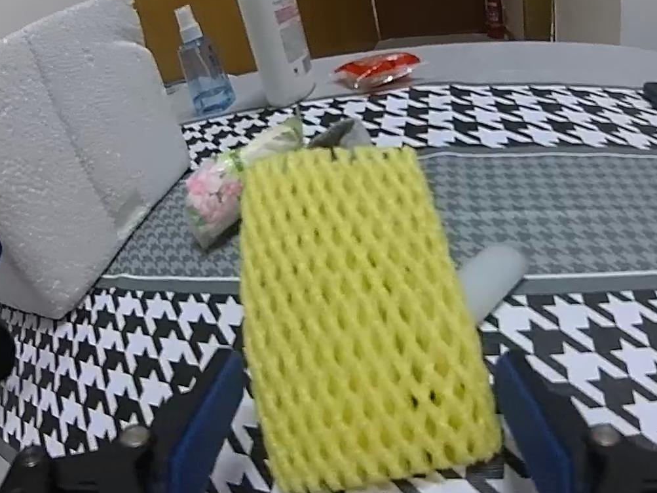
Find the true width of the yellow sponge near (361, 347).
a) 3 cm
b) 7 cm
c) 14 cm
b
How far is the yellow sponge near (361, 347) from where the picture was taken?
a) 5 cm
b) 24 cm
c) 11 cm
c
